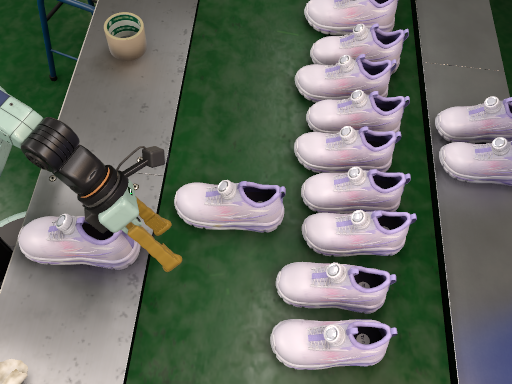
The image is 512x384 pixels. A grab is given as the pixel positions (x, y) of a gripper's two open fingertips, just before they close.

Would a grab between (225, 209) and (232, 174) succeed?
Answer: Yes

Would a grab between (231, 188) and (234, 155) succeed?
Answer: No

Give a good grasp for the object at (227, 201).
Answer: [[262, 194], [289, 195]]

